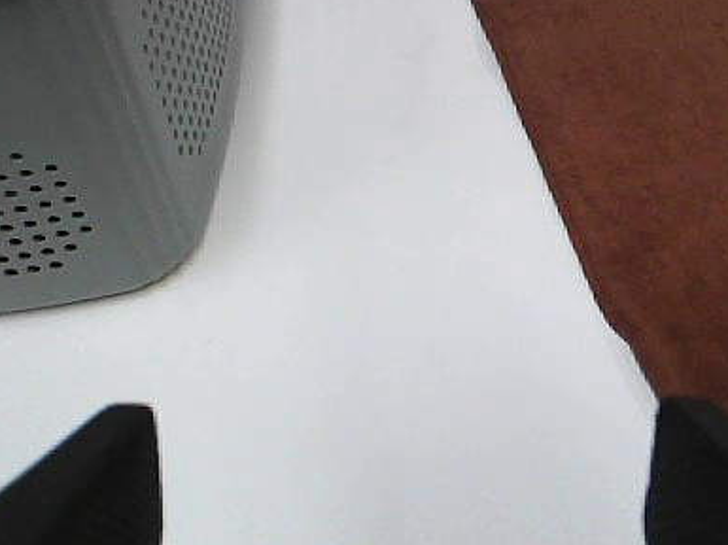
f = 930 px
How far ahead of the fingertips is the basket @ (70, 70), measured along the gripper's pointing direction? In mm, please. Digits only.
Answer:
255
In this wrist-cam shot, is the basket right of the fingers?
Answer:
no
